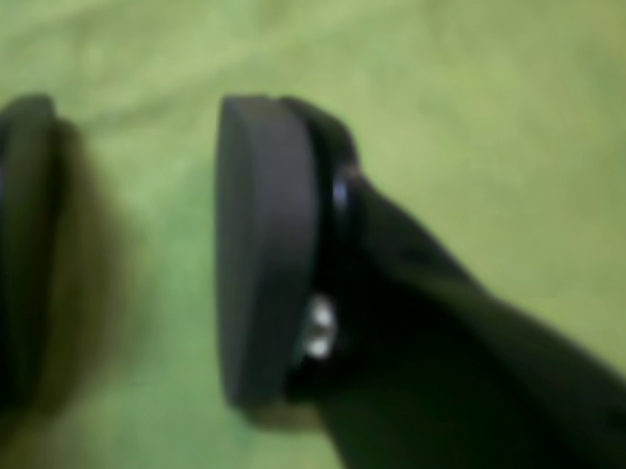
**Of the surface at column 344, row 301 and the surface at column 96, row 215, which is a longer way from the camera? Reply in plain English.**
The surface at column 96, row 215 lies farther out.

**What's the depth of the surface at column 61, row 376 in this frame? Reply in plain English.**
Its depth is about 0.117 metres.

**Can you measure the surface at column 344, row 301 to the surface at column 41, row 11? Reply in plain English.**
It's about 0.077 metres.

